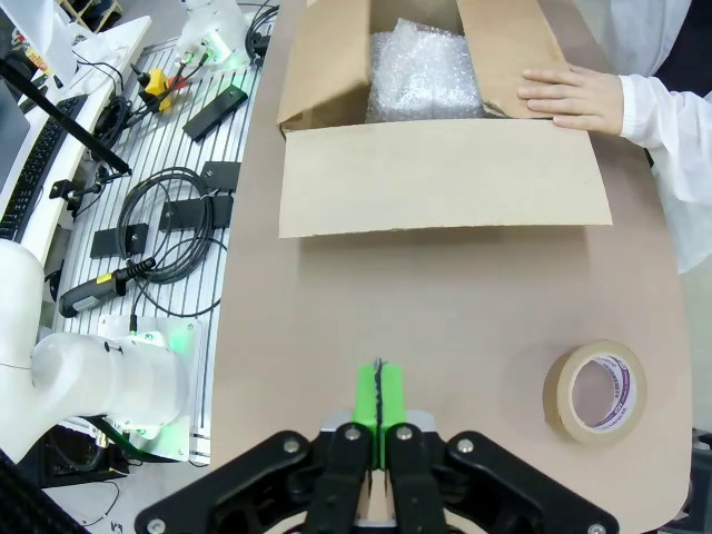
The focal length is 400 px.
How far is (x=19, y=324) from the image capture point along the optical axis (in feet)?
0.926

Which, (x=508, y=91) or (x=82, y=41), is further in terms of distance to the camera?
(x=82, y=41)

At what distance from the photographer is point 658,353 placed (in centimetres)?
37.7

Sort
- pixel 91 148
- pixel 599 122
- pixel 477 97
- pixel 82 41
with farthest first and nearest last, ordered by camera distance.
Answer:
pixel 82 41 > pixel 91 148 > pixel 477 97 > pixel 599 122

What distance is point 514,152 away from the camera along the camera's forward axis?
36.7cm

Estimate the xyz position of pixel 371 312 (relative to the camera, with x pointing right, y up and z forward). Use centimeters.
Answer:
(1.7, -3.9, 44.9)

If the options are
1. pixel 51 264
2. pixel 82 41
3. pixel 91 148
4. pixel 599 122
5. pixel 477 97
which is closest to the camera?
pixel 599 122

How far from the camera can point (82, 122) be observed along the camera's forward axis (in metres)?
0.784

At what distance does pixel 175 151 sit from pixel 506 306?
28.47 inches

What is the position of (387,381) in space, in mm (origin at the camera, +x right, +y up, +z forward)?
(10, -34, 129)

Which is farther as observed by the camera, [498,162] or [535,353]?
[535,353]

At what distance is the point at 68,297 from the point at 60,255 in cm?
18.2

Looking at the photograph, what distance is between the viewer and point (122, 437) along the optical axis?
51.8cm

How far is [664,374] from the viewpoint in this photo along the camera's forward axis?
0.367 m

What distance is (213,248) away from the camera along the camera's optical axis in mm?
676

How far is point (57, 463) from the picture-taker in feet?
3.126

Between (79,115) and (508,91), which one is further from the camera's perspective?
(79,115)

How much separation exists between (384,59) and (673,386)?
0.562 meters

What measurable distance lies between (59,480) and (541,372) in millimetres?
1435

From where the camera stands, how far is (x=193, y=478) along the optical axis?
1291 mm

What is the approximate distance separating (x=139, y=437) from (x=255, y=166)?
484 millimetres

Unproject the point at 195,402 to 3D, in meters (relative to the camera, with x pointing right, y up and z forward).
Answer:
(-0.266, -0.206, 0.599)

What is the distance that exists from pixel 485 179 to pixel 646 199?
28.2 centimetres
